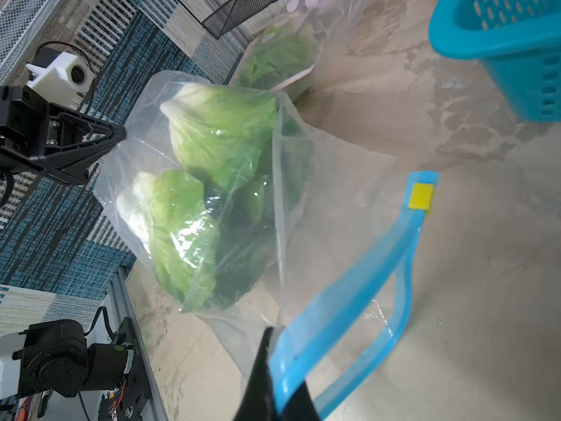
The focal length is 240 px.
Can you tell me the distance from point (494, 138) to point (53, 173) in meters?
0.44

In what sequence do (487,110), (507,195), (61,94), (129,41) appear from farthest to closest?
(129,41)
(61,94)
(487,110)
(507,195)

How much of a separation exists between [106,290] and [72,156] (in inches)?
21.60

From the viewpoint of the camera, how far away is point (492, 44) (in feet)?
0.38

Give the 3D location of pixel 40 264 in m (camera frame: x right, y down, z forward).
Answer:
(-0.577, 0.120, 0.557)

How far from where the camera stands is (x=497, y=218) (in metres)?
0.17

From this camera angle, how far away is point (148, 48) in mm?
598

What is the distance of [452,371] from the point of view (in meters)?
0.16

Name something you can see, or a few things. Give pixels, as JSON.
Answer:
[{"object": "blue zip strip", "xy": [344, 302]}, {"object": "yellow slider", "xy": [421, 196]}]

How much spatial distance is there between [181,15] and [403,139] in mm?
694

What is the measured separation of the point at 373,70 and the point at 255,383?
35.2cm

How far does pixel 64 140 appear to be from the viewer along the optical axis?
10.24 inches

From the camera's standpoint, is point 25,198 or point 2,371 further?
point 25,198

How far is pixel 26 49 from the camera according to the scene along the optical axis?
1.457 ft

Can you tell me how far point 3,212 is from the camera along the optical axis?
499mm

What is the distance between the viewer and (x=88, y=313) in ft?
2.11

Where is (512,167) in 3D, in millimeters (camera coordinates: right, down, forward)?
(174, -30, 180)

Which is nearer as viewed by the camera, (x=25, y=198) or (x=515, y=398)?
(x=515, y=398)
